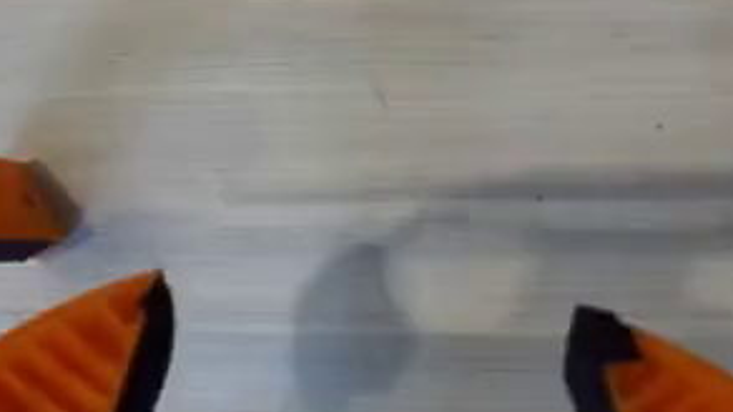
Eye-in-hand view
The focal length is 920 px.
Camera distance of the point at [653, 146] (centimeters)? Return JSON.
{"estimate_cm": 38.3}
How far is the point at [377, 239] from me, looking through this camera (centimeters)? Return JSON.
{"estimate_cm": 38.8}
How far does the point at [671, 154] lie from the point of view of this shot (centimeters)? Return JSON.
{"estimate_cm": 38.2}
